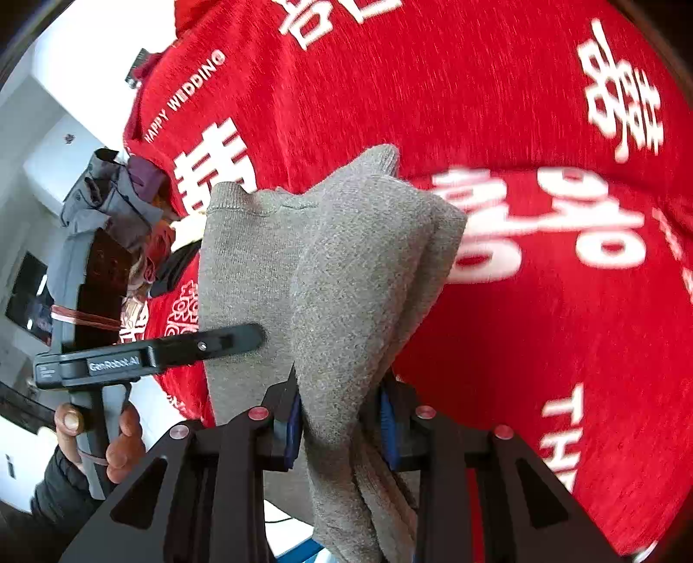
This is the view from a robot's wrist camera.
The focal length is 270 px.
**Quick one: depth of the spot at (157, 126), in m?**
0.532

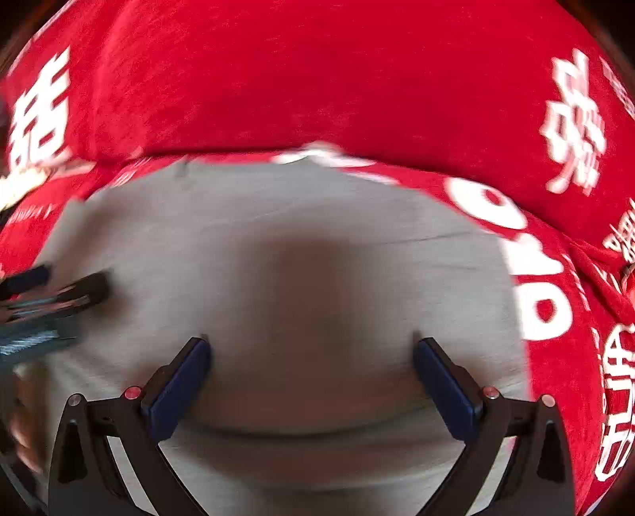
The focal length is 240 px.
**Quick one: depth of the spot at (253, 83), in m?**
0.164

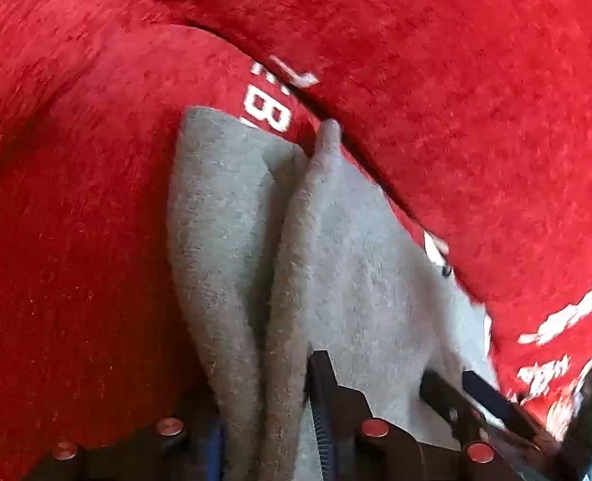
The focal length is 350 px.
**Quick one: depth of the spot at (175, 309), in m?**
0.112

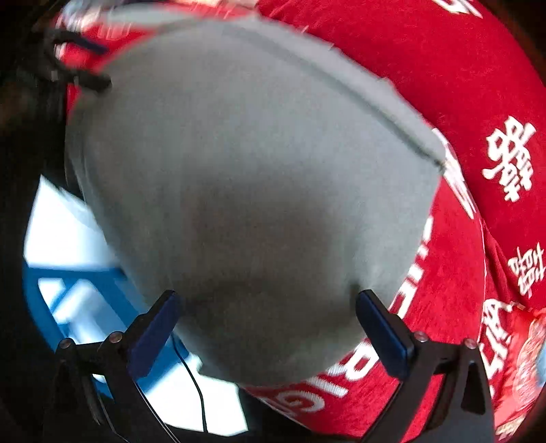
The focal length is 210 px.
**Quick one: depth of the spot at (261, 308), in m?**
0.116

